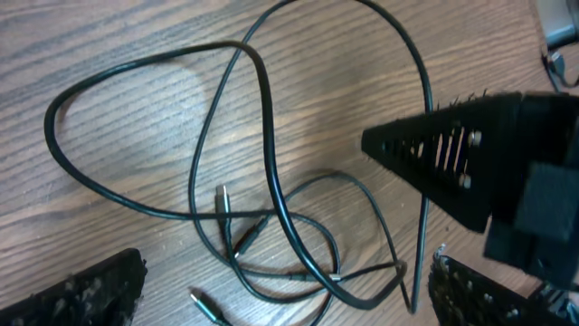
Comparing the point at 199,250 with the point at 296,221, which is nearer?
the point at 199,250

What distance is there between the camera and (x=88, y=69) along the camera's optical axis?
0.683ft

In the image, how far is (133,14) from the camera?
220 mm

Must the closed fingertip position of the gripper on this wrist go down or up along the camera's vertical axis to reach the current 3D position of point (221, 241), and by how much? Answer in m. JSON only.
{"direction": "down", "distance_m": 0.031}

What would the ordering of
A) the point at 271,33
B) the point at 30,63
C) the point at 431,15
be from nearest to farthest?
the point at 30,63
the point at 271,33
the point at 431,15

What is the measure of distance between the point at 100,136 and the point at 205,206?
9.2 centimetres

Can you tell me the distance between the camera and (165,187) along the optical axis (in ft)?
0.747

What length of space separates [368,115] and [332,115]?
0.044 m

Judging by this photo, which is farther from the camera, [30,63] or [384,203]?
[384,203]

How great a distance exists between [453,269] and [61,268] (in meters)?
0.239

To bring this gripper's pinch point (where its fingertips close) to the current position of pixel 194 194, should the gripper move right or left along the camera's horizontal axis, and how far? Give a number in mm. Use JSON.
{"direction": "left", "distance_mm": 76}

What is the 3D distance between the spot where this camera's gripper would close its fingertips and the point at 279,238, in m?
0.174

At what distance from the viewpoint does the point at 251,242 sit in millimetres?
252

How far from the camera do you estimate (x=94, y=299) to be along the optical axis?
0.073 m

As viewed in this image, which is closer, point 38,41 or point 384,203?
point 38,41

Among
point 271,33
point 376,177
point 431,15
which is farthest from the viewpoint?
point 431,15

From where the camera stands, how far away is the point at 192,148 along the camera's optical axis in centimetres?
23.6

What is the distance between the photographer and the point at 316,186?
28.1 centimetres

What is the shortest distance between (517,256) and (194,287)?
0.707 ft

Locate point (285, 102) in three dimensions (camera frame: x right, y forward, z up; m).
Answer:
(-0.005, 0.269, 0.055)

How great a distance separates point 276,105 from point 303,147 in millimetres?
46

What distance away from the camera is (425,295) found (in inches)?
13.26

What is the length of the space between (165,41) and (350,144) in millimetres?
189

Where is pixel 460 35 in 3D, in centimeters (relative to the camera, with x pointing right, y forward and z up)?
(21.3, 36.5, 16.0)

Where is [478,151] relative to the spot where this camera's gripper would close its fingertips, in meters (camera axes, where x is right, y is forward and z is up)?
(0.088, 0.040, 0.039)

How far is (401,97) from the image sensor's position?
32.5 centimetres

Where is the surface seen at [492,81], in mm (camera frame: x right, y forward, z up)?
(270, 390, 110)
